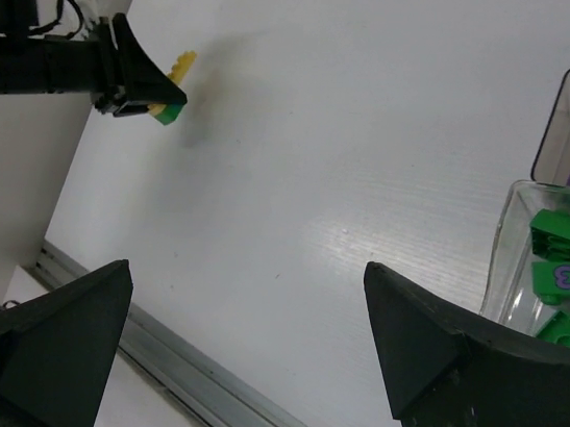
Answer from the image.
<question>Do the gripper's fingertips sit more than 500 millimetres away from the container at (511, 304), measured in a straight line? True or false?</question>
<answer>False.</answer>
<question>Tell me if the fingertips are on the left or right side of the green lego at (564, 330) as seen in the image.</question>
<answer>Left.</answer>
